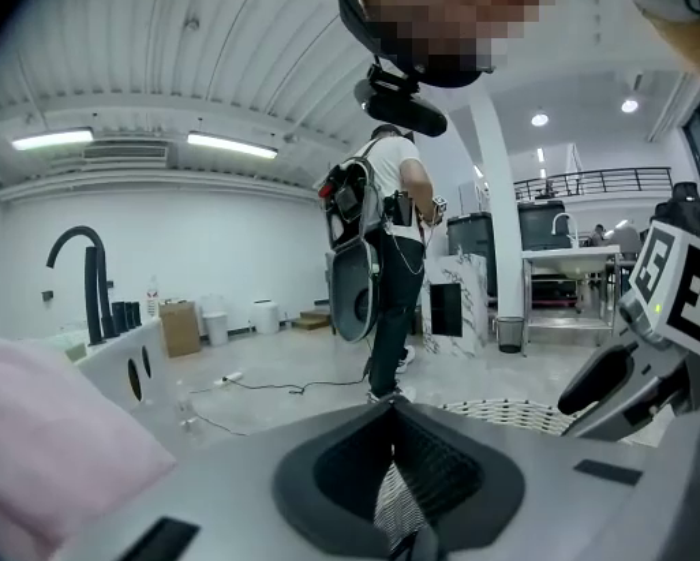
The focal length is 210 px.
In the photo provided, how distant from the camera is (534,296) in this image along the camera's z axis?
4.786 feet

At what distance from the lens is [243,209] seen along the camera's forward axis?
11.789 ft

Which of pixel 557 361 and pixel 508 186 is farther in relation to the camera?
pixel 508 186

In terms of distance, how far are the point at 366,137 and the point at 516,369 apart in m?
3.298

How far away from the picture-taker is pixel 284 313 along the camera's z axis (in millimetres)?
3930

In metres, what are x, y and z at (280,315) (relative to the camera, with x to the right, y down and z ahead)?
(-1.334, 0.653, 3.882)

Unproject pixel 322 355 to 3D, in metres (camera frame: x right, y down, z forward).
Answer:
(-0.274, 0.708, 1.898)

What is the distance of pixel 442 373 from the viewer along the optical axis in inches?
46.85

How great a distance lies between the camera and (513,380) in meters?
0.892

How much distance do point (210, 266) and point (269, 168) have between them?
195.9cm

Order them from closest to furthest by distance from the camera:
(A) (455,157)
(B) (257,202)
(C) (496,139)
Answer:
(C) (496,139)
(A) (455,157)
(B) (257,202)

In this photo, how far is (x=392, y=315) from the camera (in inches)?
35.96

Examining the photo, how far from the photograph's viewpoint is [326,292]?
4574mm

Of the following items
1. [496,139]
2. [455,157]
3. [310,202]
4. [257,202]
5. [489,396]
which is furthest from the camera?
[310,202]

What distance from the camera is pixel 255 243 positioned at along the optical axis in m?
3.710

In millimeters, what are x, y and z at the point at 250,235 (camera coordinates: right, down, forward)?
(-1796, -822, 3649)

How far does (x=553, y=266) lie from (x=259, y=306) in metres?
3.804

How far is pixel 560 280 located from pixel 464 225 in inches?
44.95

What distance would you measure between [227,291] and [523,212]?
4.220 m

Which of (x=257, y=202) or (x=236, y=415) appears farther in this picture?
(x=257, y=202)

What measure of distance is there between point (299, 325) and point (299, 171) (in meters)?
2.803

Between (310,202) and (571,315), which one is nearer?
(571,315)

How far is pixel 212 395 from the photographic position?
1213 millimetres
